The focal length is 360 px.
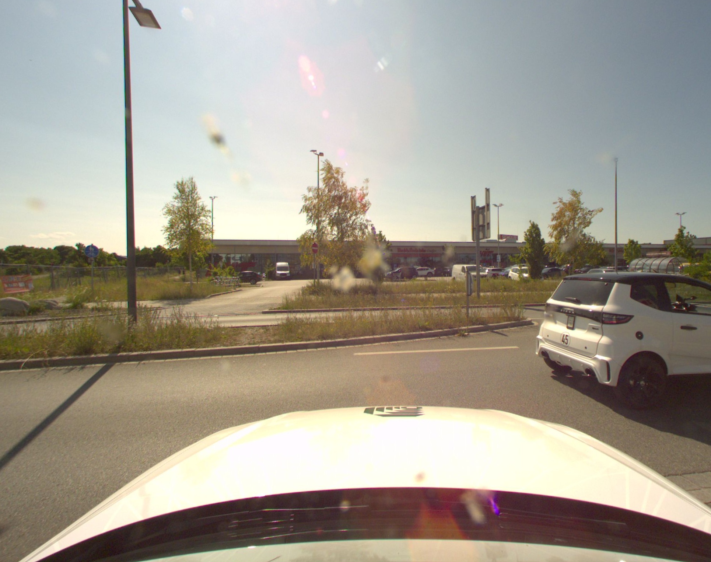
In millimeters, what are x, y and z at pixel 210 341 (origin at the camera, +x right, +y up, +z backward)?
(-2701, -1128, -7141)

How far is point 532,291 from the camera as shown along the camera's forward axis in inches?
171

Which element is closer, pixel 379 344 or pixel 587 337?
pixel 587 337

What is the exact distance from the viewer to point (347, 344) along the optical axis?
6916 mm

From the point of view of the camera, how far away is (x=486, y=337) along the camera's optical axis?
7320mm

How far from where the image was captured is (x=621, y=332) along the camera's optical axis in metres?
3.65

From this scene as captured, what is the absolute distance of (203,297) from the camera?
65.0ft

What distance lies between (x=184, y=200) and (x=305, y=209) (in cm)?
667

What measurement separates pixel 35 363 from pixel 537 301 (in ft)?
24.7

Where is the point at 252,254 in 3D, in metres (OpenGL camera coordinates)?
(-17.59, 4.69, -64.72)

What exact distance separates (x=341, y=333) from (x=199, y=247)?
17351mm

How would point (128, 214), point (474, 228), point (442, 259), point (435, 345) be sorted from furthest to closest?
point (442, 259)
point (474, 228)
point (128, 214)
point (435, 345)

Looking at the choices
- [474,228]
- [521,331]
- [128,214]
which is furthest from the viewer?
[474,228]

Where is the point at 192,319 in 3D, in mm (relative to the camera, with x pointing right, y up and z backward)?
(-3232, -759, -7580)

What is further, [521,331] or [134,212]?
[134,212]

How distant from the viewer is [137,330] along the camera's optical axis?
276 inches

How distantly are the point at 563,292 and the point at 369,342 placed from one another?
3.90m

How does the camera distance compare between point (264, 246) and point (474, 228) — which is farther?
point (264, 246)

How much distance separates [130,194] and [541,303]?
7652 mm

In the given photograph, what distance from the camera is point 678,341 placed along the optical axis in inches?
145

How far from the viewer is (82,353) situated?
6.42 metres

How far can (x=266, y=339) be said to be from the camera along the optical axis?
23.5 ft

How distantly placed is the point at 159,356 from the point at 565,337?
20.2ft
